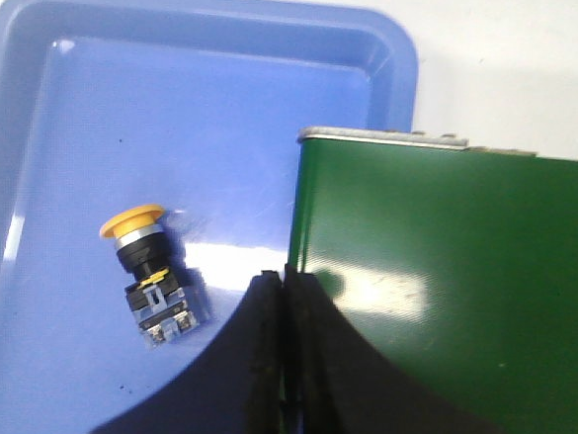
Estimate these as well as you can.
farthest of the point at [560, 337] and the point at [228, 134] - The point at [228, 134]
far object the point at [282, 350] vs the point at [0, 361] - The point at [0, 361]
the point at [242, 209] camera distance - 0.299 m
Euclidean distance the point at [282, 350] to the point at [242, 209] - 0.190 m
